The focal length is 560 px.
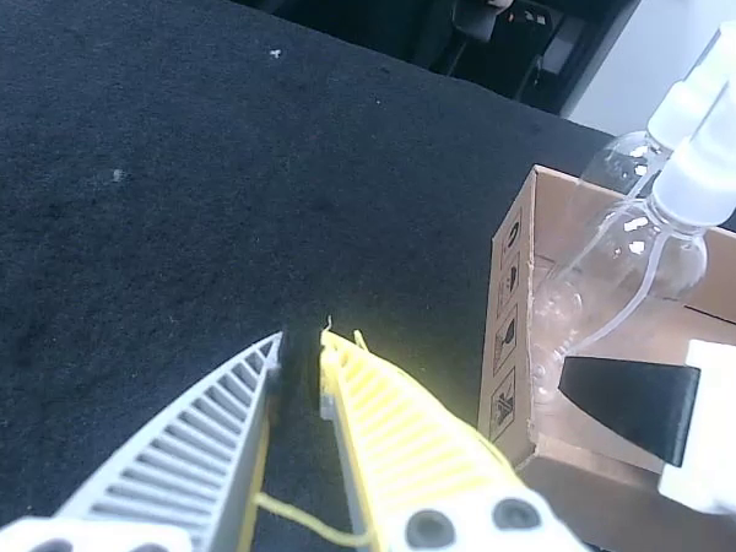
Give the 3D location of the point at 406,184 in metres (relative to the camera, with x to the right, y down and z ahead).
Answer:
(0.023, -0.053, 0.325)

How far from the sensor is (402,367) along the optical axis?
0.242m

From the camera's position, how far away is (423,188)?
12.85 inches

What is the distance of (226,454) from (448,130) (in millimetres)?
317

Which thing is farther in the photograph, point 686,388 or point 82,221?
point 82,221

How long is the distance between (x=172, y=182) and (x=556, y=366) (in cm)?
20.4

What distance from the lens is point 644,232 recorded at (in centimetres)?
19.5

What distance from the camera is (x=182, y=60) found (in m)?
0.353

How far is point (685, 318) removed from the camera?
0.298 m

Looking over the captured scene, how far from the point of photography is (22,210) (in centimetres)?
24.7

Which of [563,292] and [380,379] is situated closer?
[380,379]

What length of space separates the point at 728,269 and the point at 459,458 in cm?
23.9

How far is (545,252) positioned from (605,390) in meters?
0.133

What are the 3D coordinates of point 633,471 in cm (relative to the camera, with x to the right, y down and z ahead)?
(8.0, 5.9, 17.2)

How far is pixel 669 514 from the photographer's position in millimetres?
176

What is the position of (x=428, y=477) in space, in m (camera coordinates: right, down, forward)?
(0.009, 0.032, 0.089)

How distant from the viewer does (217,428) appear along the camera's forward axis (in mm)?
98

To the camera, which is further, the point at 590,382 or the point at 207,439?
the point at 590,382

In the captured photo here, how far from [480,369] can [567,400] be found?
40mm

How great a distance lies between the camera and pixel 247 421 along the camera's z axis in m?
0.101

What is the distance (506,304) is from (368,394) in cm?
15.1

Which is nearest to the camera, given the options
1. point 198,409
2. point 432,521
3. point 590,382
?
point 432,521

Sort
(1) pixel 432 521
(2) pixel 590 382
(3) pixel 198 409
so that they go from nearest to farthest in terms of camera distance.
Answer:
(1) pixel 432 521 → (3) pixel 198 409 → (2) pixel 590 382
